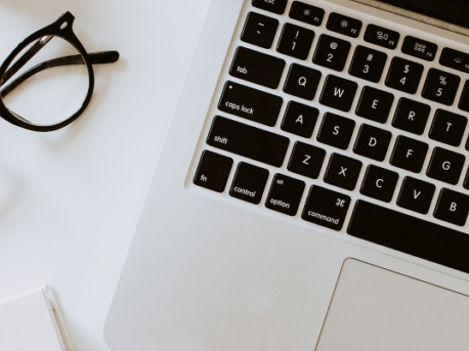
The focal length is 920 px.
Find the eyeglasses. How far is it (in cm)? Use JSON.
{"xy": [16, 100], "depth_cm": 50.6}
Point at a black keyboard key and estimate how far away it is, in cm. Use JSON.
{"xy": [248, 141], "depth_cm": 47.2}
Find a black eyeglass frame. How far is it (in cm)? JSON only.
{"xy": [2, 111], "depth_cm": 49.0}
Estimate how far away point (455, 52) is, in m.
0.472
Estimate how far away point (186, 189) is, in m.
0.475
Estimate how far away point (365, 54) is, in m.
0.472
